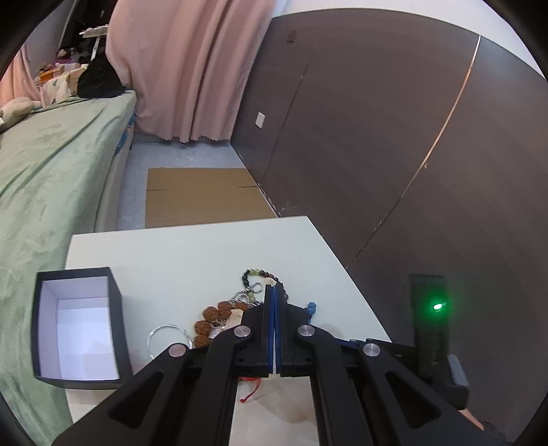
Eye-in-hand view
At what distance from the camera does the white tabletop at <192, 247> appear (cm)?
29.5
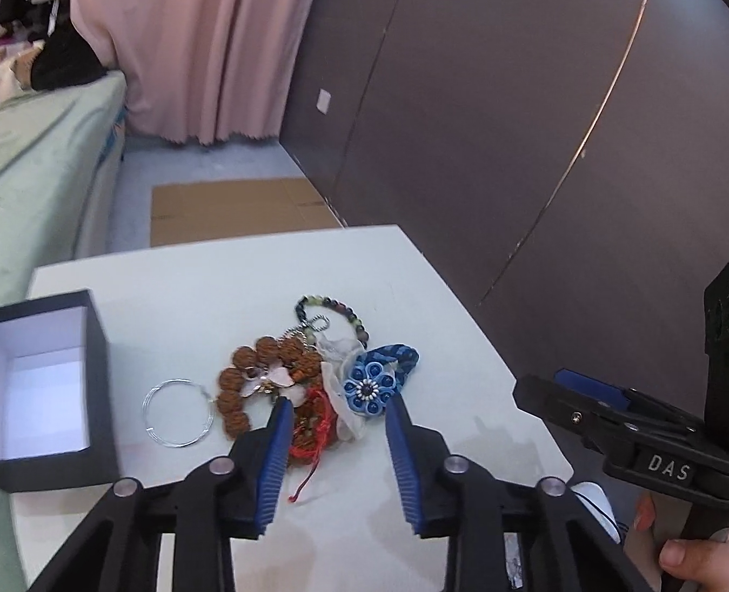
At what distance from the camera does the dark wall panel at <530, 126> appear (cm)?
56.3
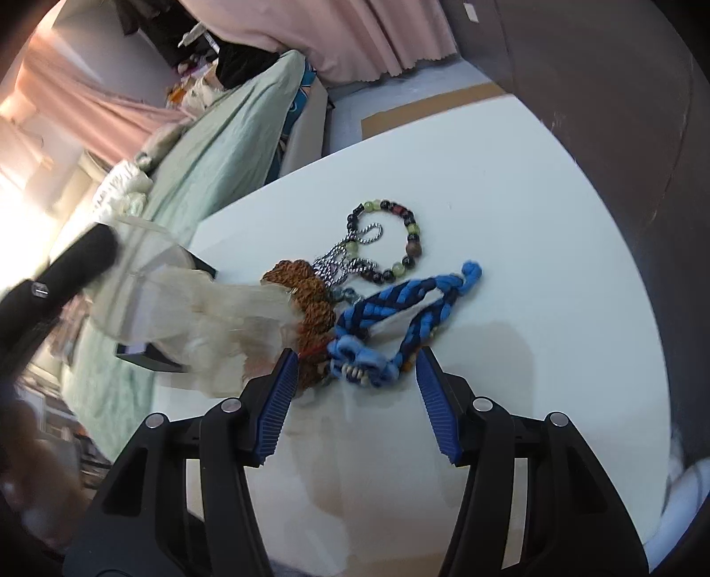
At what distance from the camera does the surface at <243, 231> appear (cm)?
28.3
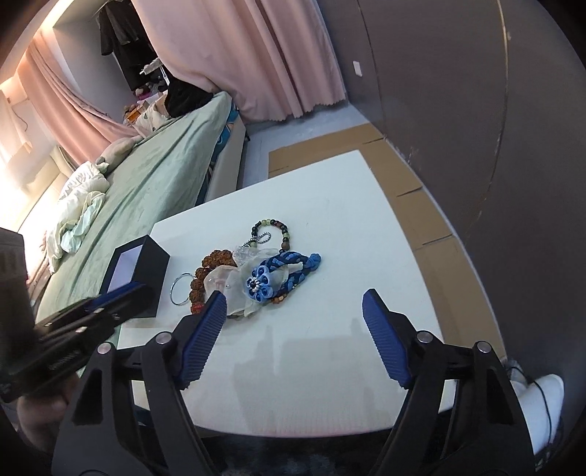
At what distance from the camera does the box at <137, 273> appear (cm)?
26.3
